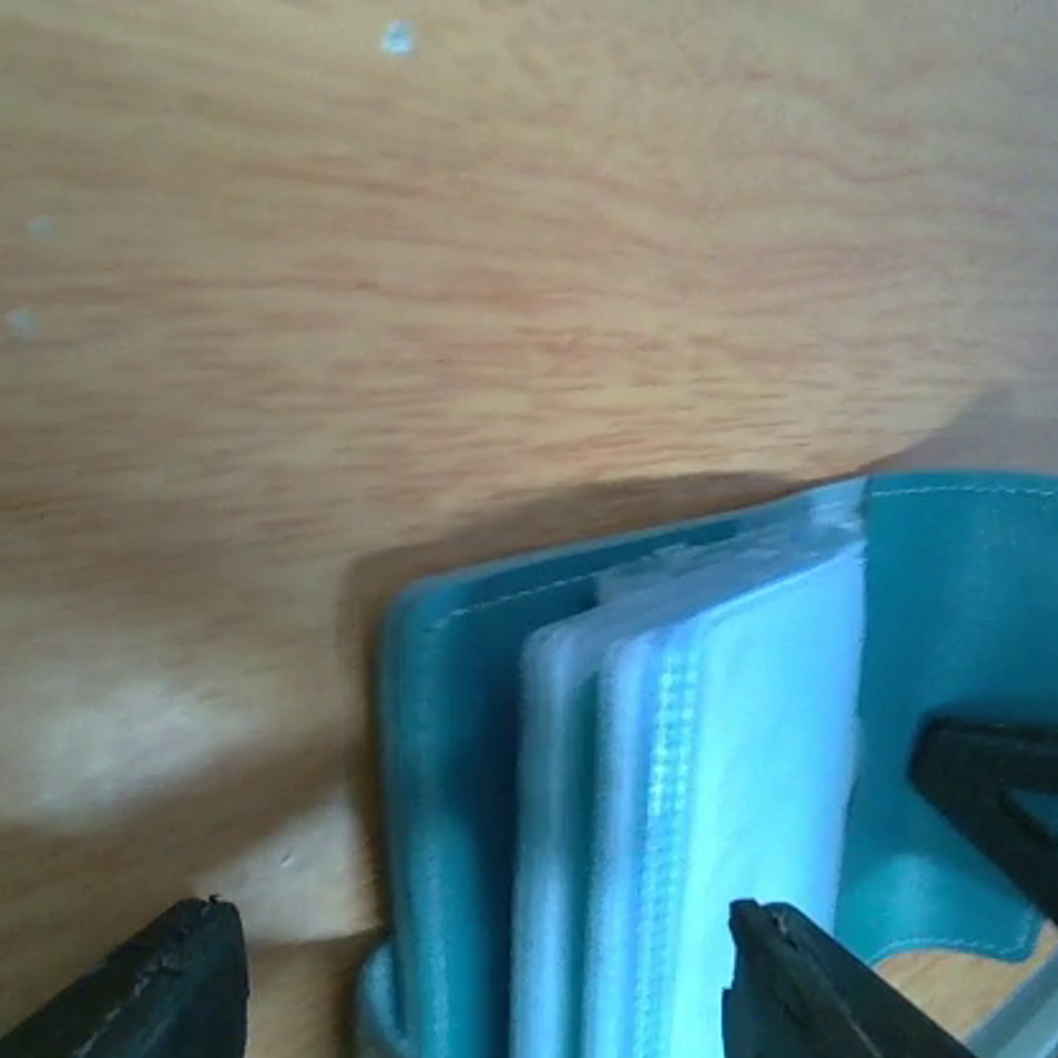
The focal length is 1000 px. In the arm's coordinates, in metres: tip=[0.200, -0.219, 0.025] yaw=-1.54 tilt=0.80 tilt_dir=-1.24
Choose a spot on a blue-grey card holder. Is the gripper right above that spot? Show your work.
Blue-grey card holder: at (1003, 579)
Spot straight below the gripper: (361, 884)
Gap right in the image: about 0.127 m
Gap up in the image: about 0.019 m
Image right, in the arm's axes = (cos(yaw), sin(yaw)) = (cos(-1.54), sin(-1.54)) = (0.031, -1.000)
Image up, in the arm's axes = (-sin(yaw), cos(yaw)) = (1.000, 0.031)
Move = gap right * image right + gap up * image up = 0.127 * (0.031, -1.000) + 0.019 * (1.000, 0.031) = (0.023, -0.126) m
New position = tip + move = (0.200, -0.219) + (0.023, -0.126) = (0.223, -0.345) m
Length of the move = sqrt(0.023^2 + (-0.126)^2) = 0.128 m
Lined up (within 0.02 m)? 0.128 >= 0.02, so no
